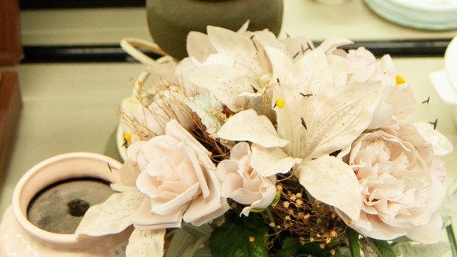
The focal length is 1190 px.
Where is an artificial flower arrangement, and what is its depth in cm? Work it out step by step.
Position in the image: (281, 181)
Edges: (121, 116), (444, 248)
Apparent span = √((444 - 121)² + (248 - 116)²) = 349 px
Real span ≈ 27.4 cm
Depth = focal length · real span / apparent span = 1190 · 27.4 / 349 = 93.4 cm
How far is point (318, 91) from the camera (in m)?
0.945
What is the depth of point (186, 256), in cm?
95.7
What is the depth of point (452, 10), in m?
1.465
